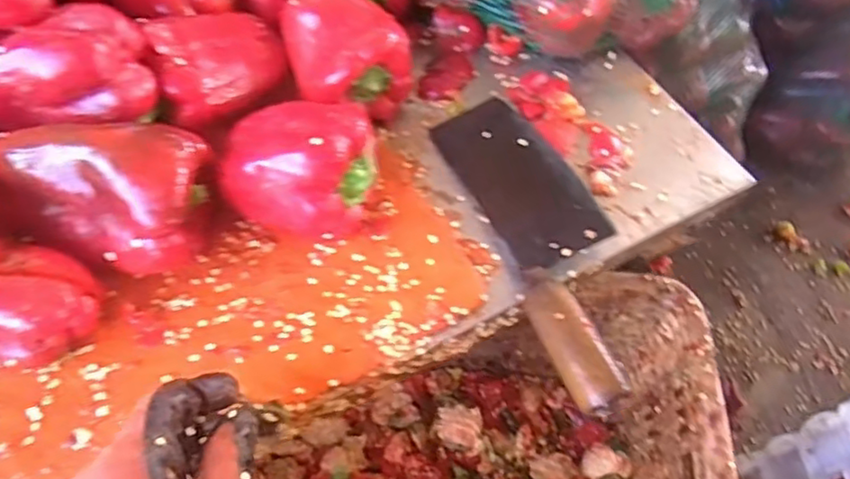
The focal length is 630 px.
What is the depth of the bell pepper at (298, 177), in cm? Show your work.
Edge pixels: (219, 168), (376, 168)
Physical size: about 9.9 cm
Apparent size = 376 - 219 = 157 px
Distance = focal length * physical size / apparent size = 630 * 9.9 / 157 = 39.7 cm
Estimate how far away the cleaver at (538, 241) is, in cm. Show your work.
Edge pixels: (477, 104), (630, 388)
Physical size: about 21.0 cm
Apparent size = sqrt((630 - 477)^2 + (388 - 104)^2) = 323 px
Distance = focal length * physical size / apparent size = 630 * 21.0 / 323 = 41.0 cm
